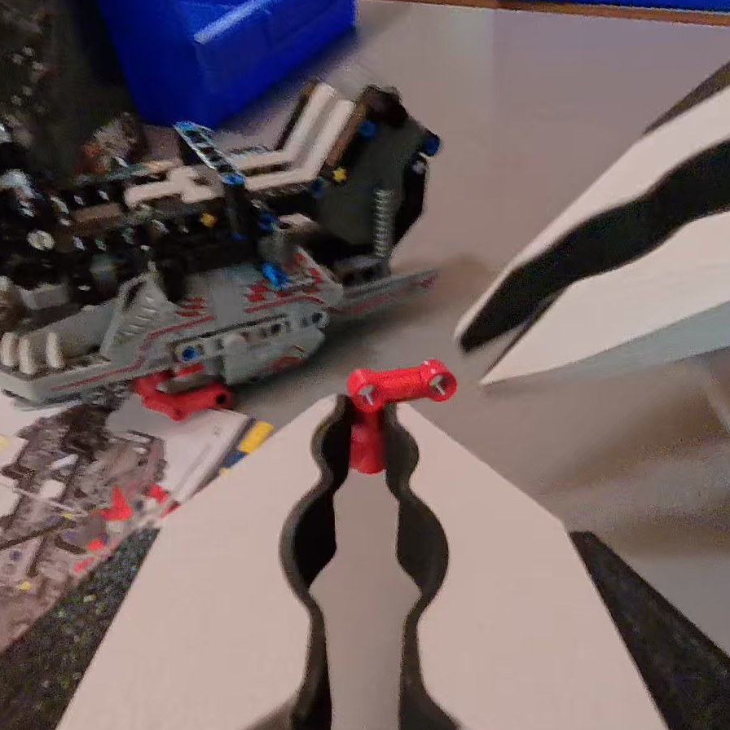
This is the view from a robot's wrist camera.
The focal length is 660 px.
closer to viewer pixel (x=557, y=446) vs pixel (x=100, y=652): Pixel (x=100, y=652).
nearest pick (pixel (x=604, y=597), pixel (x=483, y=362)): Pixel (x=604, y=597).
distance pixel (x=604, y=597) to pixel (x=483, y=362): 7in.
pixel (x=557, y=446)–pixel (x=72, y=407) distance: 7in.
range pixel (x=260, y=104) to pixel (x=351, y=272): 10in.
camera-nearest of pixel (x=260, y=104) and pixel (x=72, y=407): Pixel (x=72, y=407).
